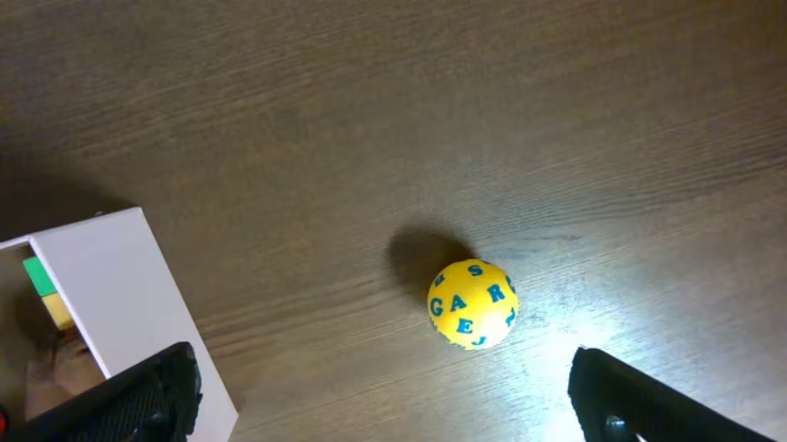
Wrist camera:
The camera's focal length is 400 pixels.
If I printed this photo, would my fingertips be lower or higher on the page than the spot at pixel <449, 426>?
higher
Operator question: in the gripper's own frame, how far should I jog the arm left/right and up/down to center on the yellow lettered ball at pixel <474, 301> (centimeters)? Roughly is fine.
right: 5 centimeters, down: 9 centimeters
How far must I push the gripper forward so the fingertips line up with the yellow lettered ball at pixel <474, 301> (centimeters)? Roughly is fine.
15 centimeters
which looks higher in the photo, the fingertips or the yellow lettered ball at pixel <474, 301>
the yellow lettered ball at pixel <474, 301>
